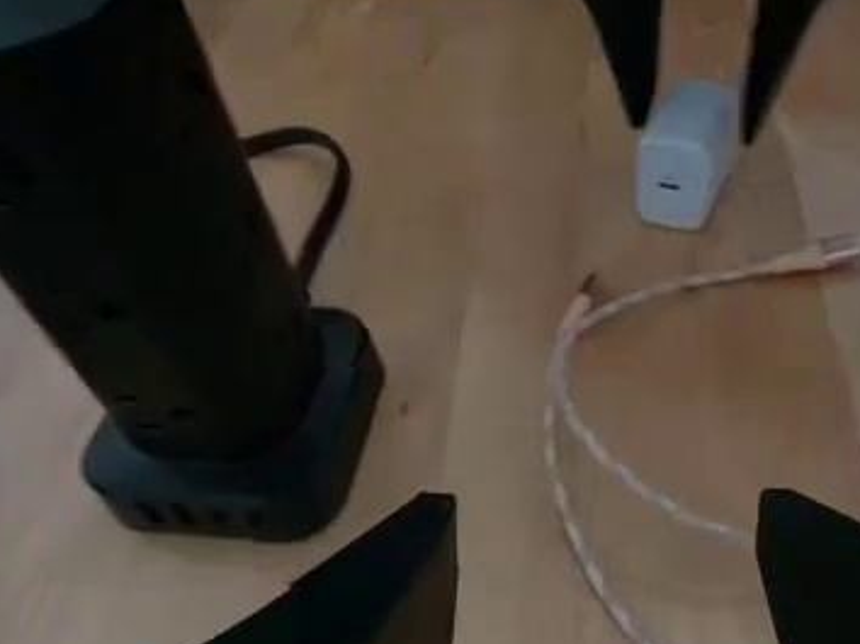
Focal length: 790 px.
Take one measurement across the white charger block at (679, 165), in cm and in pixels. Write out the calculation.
Real size ≈ 6.4 cm
Edge pixels: (654, 221), (718, 82)
Size in the image = √((718 - 654)² + (221 - 82)²) = 153 px
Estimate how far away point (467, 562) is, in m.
0.230
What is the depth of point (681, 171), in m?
0.301
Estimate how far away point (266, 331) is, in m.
0.208
